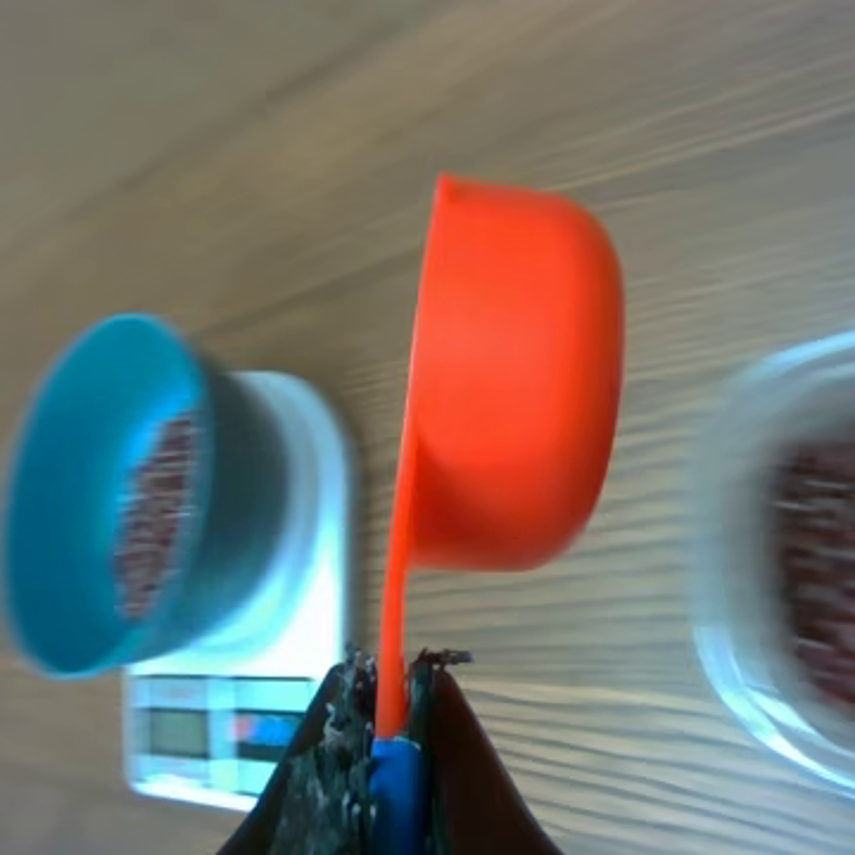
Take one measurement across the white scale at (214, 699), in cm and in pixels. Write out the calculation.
True size ≈ 21.3 cm
Edges: (185, 798), (327, 408)
Size in pixels = √((327 − 185)² + (798 − 408)²) = 415 px
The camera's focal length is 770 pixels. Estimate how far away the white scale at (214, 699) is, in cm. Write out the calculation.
Depth = focal length × true size ÷ size in pixels = 770 × 21.3 ÷ 415 = 39.5 cm
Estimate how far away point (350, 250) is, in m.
0.439
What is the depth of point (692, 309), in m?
0.306
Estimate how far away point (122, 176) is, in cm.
62.7
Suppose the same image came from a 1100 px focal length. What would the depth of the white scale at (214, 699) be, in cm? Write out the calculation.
Depth = focal length × true size ÷ size in pixels = 1100 × 21.3 ÷ 415 = 56.5 cm
